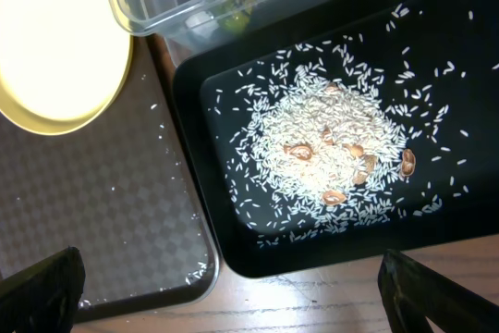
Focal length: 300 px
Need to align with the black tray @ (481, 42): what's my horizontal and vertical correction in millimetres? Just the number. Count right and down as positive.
[186, -63]
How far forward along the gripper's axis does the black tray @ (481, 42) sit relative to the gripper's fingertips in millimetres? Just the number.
166
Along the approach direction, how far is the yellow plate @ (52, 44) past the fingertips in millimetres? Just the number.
259
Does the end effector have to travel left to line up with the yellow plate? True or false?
True.
